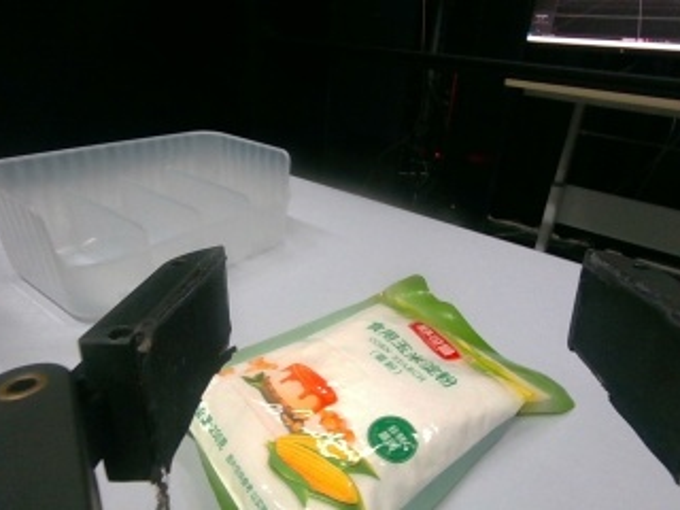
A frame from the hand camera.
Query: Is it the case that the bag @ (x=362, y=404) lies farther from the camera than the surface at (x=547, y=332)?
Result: no
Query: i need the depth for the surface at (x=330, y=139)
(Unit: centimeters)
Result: 159.1 centimeters
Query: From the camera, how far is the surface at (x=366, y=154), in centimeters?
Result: 170.2 centimeters
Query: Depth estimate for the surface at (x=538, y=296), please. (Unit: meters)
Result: 0.423 meters
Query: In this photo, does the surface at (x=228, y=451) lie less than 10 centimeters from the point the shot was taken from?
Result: no
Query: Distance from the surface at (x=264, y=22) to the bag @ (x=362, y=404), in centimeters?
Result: 154.2 centimeters
